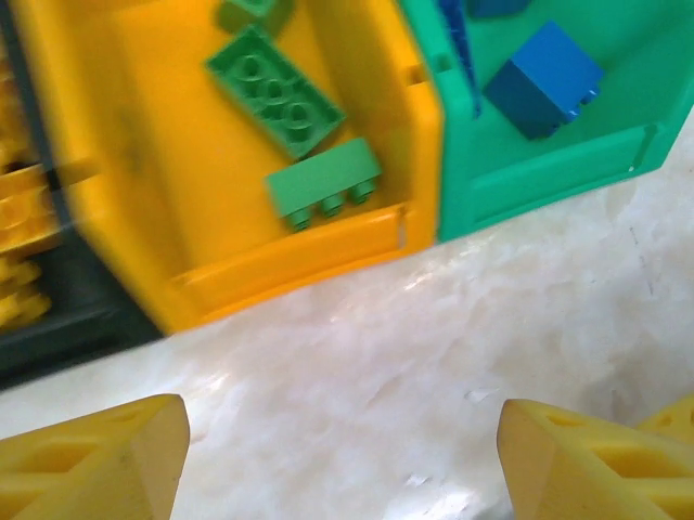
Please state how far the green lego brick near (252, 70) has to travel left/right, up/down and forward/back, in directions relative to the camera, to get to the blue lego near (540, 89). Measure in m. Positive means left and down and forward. (-0.137, 0.010, -0.003)
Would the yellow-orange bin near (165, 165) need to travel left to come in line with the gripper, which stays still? No.
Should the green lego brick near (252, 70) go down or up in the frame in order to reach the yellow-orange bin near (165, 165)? down
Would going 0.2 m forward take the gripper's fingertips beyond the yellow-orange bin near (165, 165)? Yes.
